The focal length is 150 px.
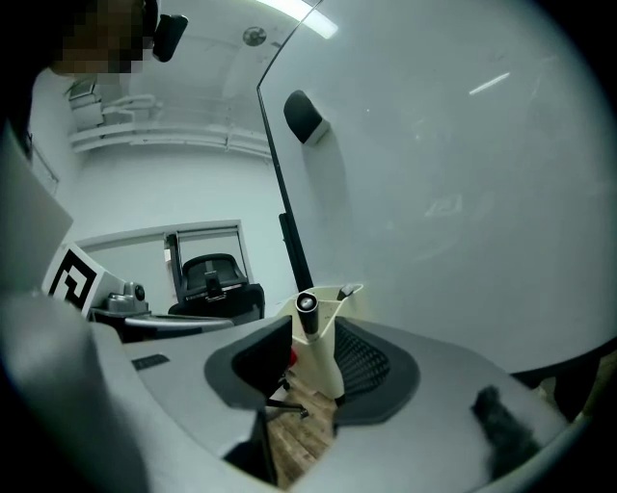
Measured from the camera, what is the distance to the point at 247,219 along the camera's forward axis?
5.608ft

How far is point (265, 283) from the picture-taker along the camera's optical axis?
1667 millimetres

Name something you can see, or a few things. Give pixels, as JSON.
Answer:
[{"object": "whiteboard marker", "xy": [306, 306]}]

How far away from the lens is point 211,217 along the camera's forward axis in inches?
57.23

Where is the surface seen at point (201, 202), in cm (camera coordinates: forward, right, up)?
(140.1, -126.2, 49.9)

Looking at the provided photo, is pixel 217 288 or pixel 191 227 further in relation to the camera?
pixel 191 227

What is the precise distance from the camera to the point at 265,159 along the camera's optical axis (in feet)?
6.766

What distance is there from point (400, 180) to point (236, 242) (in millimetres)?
1867

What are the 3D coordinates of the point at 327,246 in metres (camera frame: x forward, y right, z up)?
(0.227, 0.025, 0.000)

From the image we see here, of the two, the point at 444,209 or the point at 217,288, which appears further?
the point at 217,288

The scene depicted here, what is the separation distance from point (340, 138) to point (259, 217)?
71.04 inches

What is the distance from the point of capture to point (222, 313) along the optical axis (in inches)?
25.39

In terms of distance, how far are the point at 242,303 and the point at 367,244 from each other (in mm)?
770

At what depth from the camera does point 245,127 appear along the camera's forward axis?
1486mm

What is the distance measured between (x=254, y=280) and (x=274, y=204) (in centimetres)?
107.3

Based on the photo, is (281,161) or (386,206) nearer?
(386,206)

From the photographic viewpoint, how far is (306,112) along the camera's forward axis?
173mm

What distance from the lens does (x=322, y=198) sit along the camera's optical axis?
22.0 cm
